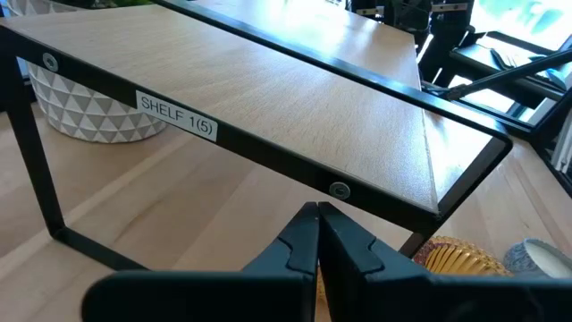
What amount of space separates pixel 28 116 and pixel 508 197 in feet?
1.756

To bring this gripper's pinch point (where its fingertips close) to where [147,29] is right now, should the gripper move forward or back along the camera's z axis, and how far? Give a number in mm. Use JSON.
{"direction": "forward", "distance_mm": 42}

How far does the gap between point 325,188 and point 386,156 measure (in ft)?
0.094

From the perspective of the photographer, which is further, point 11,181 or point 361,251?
point 11,181

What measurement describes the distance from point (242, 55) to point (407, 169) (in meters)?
0.102

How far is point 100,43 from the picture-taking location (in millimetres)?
126

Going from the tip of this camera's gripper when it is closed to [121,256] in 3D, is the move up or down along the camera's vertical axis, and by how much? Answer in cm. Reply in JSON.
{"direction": "down", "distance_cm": 4.6}

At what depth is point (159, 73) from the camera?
0.385 feet

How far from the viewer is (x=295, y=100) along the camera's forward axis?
5.07 inches

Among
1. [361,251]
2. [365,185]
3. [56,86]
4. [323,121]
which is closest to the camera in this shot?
[361,251]

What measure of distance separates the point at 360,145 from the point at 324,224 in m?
0.041

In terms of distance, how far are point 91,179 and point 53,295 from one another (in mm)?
101

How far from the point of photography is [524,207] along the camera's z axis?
409 mm

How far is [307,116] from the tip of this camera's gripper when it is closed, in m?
0.040

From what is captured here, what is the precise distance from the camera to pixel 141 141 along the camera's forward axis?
296 mm

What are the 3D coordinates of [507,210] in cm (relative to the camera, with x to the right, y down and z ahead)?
(29.7, 6.4, 38.9)

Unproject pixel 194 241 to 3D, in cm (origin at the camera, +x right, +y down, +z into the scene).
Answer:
(-7.4, 6.0, 22.6)

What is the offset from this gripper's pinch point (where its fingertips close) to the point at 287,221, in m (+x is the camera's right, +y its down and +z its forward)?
(-0.011, 0.034, 0.158)

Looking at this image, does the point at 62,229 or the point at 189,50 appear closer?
the point at 189,50

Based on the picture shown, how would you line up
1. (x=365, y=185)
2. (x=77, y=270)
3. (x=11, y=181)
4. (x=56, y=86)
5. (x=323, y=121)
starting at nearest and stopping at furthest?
(x=365, y=185) < (x=323, y=121) < (x=77, y=270) < (x=11, y=181) < (x=56, y=86)

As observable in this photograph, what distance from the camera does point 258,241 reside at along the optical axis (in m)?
0.243

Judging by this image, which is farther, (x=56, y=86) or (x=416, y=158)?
(x=56, y=86)

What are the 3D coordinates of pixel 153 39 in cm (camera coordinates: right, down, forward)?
(-6.7, -6.2, 14.2)

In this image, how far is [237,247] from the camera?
23.3 centimetres

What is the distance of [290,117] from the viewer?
11.7 centimetres

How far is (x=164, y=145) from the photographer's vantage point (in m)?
0.300
